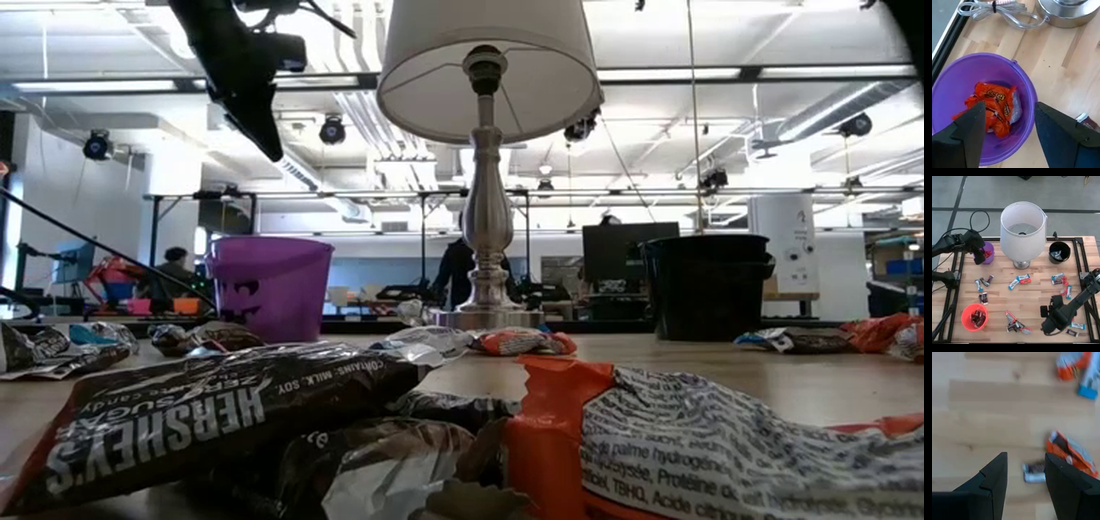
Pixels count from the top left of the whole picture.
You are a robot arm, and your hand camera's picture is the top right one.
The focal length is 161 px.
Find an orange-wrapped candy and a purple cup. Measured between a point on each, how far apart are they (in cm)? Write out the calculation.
Orange-wrapped candy: pixel (994, 105), depth ~ 29.1 cm
Purple cup: pixel (942, 93), depth ~ 24.4 cm
Difference across the image ~ 8.3 cm
Depth difference = 29.1 - 24.4 = 4.7 cm
Straight-line distance = sqrt(difference across the image**2 + depth difference**2) = sqrt(8.3**2 + 4.7**2) = 9.5 cm
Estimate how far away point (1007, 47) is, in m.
0.338
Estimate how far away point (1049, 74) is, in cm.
31.1
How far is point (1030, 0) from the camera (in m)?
0.344
